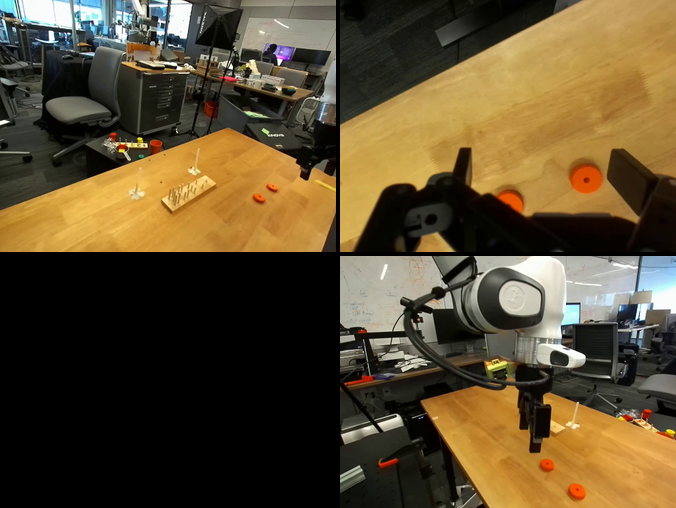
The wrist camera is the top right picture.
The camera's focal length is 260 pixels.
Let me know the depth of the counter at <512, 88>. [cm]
Looks like 30.8 cm.
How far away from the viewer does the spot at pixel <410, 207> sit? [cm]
Its depth is about 9.7 cm.
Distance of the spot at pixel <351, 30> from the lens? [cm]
The depth is 103.4 cm.
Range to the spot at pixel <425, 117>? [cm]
It's roughly 31.7 cm from the lens.
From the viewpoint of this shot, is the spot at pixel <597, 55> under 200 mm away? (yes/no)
no
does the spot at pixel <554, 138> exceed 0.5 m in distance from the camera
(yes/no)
no
